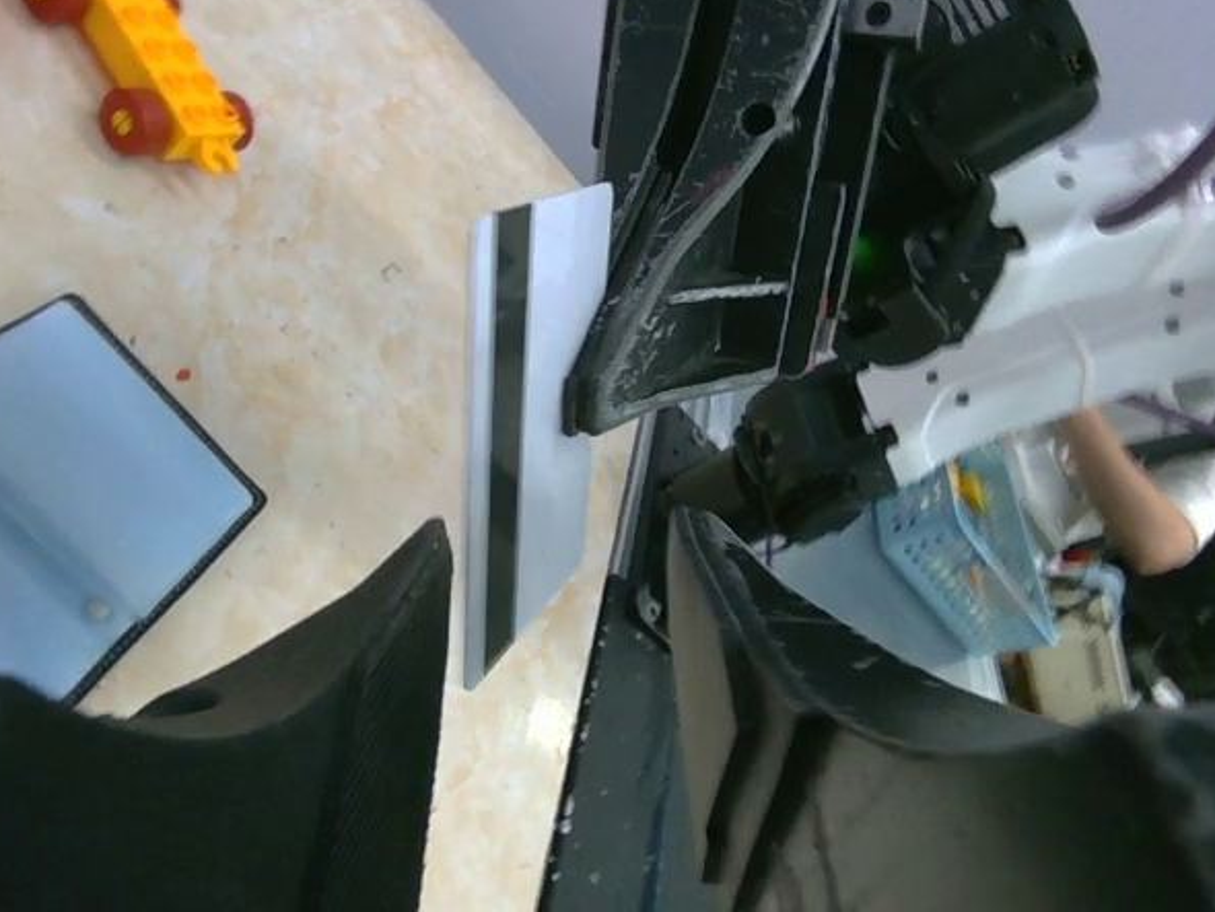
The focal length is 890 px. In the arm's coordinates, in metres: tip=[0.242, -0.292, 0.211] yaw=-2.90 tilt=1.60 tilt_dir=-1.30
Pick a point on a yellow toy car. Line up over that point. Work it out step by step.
Yellow toy car: pixel (143, 48)
Going straight down, the gripper lands at: (496, 577)
Error right in the picture ~ -0.096 m
Error up in the picture ~ 0.272 m
Picture right, in the arm's axes = (cos(yaw), sin(yaw)) = (cos(-2.90), sin(-2.90)) = (-0.971, -0.239)
Picture up, in the arm's axes = (-sin(yaw), cos(yaw)) = (0.239, -0.971)
Move = error right * picture right + error up * picture up = -0.096 * (-0.971, -0.239) + 0.272 * (0.239, -0.971) = (0.158, -0.241) m
New position = tip + move = (0.242, -0.292) + (0.158, -0.241) = (0.400, -0.533) m
Distance to move = sqrt(0.158**2 + (-0.241)**2) = 0.288 m
Lined up already (within 0.02 m)? 0.288 >= 0.02, so no
